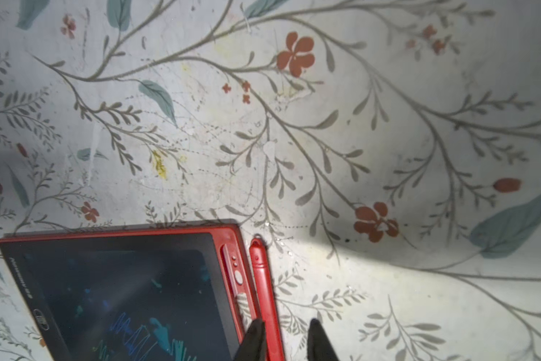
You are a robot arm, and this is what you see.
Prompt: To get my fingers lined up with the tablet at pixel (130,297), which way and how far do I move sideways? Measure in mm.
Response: Left: 110 mm

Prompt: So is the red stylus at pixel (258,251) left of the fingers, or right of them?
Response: Left

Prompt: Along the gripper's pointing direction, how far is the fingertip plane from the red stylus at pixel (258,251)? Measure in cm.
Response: ~4.0 cm

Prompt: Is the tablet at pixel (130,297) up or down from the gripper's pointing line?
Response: Down

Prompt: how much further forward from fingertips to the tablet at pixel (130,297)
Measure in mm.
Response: ~58 mm

